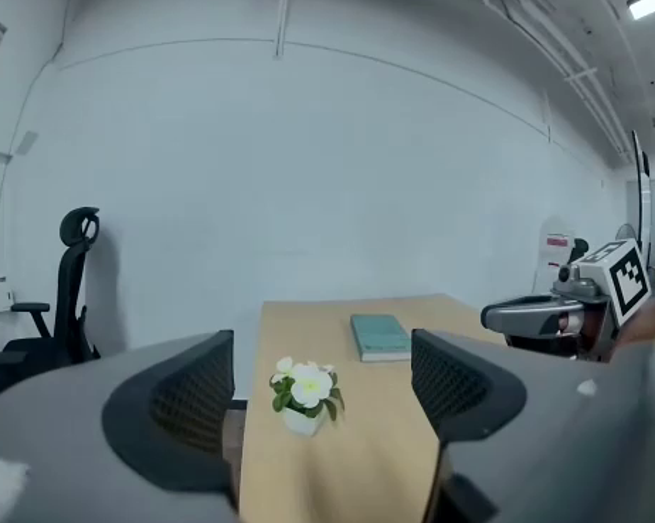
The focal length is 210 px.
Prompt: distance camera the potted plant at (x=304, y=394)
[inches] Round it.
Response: 12 inches.

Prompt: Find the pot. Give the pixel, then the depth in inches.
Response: (x=301, y=423), 13 inches

